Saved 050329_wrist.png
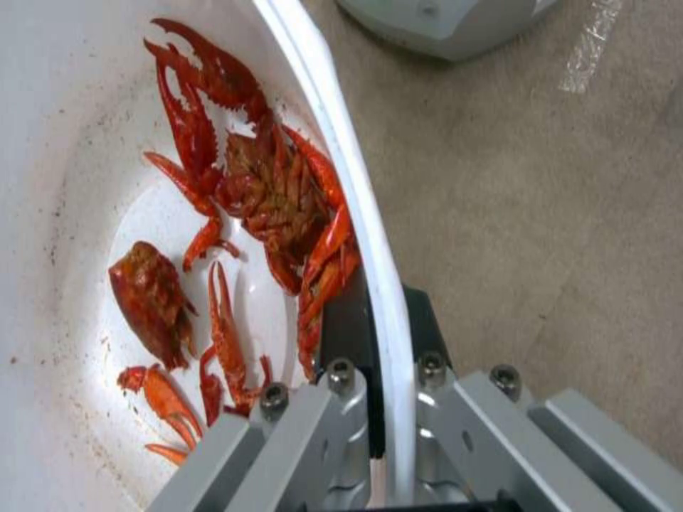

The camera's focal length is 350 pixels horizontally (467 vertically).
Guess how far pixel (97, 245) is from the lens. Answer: 201 mm.
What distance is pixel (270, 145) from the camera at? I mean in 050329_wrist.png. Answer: 167 mm.
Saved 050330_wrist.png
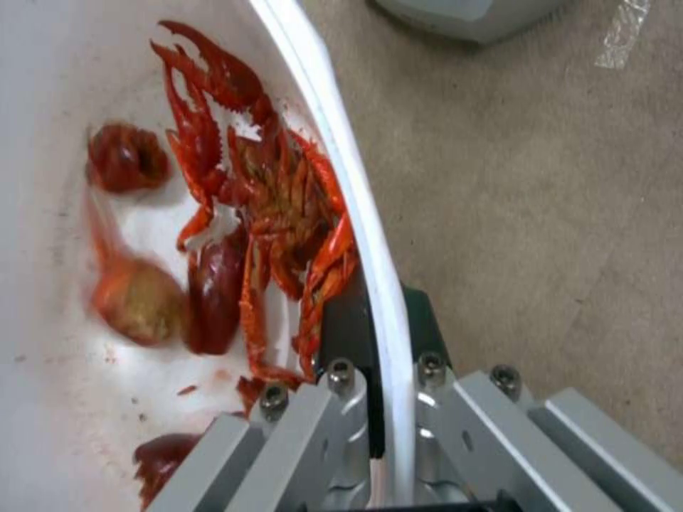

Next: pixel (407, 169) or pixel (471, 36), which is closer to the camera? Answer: Pixel (471, 36).
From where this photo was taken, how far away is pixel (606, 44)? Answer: 615 mm.
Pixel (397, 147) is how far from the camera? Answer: 757 mm.
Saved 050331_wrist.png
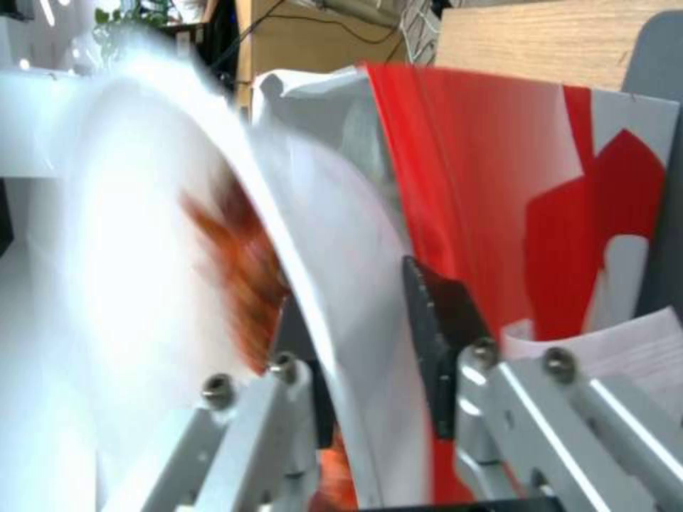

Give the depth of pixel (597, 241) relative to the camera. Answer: 252 mm.
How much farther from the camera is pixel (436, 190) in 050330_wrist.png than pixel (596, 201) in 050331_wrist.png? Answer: 484 mm.
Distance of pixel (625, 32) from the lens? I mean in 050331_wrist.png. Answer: 311 mm.
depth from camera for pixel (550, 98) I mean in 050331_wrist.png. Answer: 218 mm.
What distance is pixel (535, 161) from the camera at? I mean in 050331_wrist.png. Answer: 217 mm.
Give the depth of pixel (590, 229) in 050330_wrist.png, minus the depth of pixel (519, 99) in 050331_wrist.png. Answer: 432 mm.
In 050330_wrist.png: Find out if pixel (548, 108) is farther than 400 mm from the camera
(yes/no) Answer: Yes.
